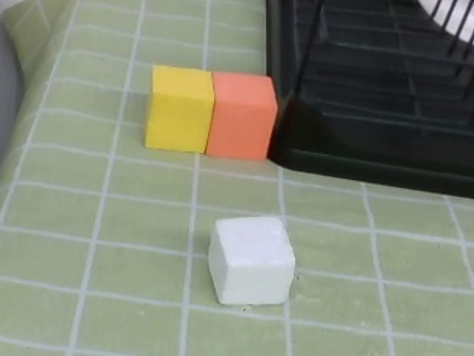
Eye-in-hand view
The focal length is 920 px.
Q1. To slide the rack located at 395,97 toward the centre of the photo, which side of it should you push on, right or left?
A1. Right.

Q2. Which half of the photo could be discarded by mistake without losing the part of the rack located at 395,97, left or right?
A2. Left.

